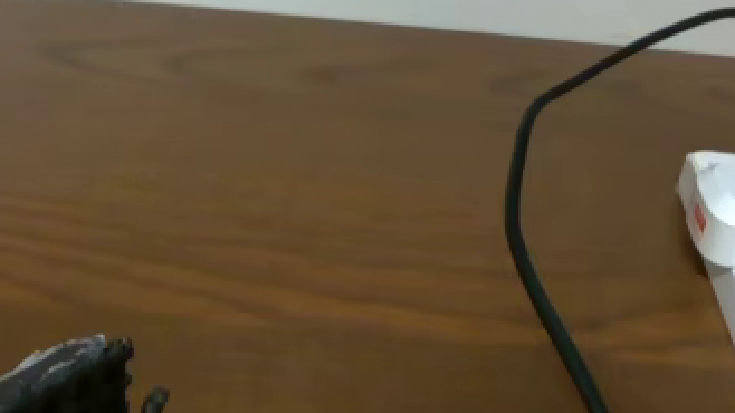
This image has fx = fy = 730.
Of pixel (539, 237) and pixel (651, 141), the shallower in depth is pixel (539, 237).
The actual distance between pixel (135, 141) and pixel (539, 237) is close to 25 cm.
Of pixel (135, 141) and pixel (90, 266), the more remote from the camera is pixel (135, 141).
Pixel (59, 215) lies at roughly 40 cm from the camera.
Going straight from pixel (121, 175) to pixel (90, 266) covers 8 cm.
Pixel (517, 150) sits 45 cm from the camera.
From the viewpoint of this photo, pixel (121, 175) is 43 cm away.
